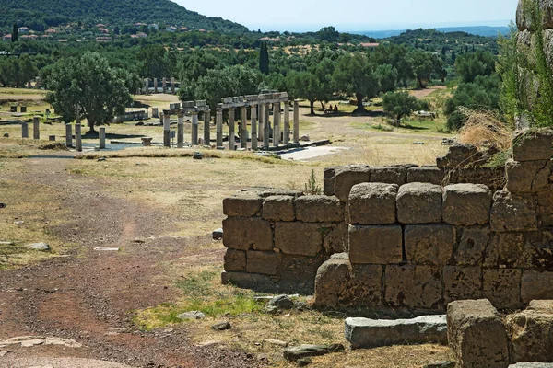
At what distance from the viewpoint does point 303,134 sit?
69.1m

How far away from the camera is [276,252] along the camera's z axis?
16016mm

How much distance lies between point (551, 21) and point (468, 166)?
257 centimetres

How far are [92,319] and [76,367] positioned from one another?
2978mm

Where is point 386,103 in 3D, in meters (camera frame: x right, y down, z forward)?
(9.77, -7.16, 78.88)

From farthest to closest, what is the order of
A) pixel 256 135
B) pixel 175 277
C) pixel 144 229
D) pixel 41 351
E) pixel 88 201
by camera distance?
pixel 256 135 > pixel 88 201 > pixel 144 229 > pixel 175 277 > pixel 41 351

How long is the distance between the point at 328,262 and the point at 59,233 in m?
11.1

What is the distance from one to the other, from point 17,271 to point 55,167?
21.0 m

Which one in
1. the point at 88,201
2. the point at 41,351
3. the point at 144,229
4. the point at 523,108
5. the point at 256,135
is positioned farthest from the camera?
the point at 256,135

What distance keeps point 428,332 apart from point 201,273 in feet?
22.5

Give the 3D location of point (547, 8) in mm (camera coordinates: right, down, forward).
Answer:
(4046, -2626, 13297)

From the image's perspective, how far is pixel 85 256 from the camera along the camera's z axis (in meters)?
19.9

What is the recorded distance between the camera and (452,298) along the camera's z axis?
43.6 ft

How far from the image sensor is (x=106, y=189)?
104ft

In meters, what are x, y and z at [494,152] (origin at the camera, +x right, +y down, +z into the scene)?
(3.47, -0.51, 14.13)

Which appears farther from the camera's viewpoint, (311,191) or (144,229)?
(144,229)

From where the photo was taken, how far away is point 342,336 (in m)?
12.6

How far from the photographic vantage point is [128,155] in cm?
4272

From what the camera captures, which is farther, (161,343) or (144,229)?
(144,229)

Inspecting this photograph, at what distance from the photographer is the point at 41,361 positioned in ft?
36.7

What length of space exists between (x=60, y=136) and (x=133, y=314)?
2070 inches

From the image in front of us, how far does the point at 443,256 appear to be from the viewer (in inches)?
521
